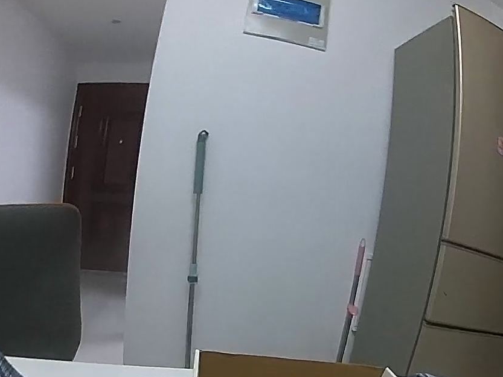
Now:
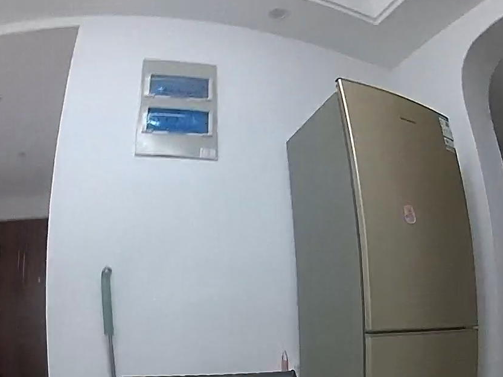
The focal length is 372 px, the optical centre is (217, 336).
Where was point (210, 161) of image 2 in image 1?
[318, 51]
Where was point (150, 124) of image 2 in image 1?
[260, 7]
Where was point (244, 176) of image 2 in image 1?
[349, 71]
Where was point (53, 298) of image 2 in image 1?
[146, 152]
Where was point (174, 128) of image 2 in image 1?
[285, 15]
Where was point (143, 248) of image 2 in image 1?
[242, 118]
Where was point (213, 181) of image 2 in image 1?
[318, 69]
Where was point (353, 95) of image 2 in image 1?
[467, 23]
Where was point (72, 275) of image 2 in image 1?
[168, 134]
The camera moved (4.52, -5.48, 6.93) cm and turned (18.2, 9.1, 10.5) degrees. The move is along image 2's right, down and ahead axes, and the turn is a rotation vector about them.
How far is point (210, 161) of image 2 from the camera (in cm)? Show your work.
Same point in image 1: (318, 51)
Lens distortion: too large to triangulate
Depth ≈ 136.9 cm
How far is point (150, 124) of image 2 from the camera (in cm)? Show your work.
Same point in image 1: (260, 7)
Lens distortion: too large to triangulate
Depth ≈ 130.0 cm
